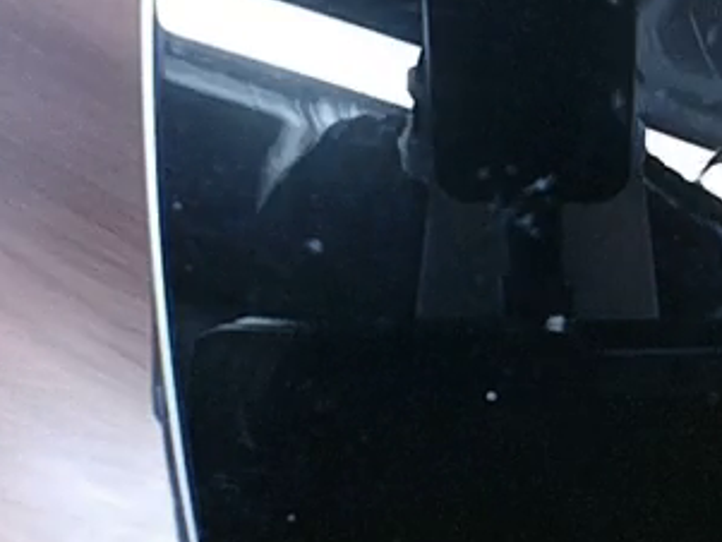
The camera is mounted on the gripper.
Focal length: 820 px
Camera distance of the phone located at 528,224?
6.7cm

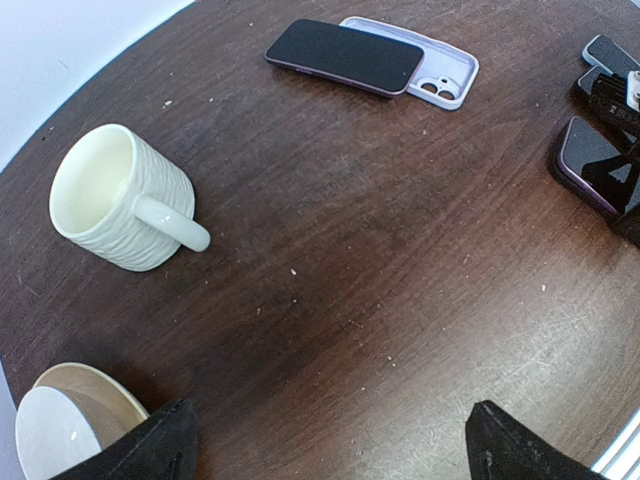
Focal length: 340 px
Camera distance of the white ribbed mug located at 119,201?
18.7cm

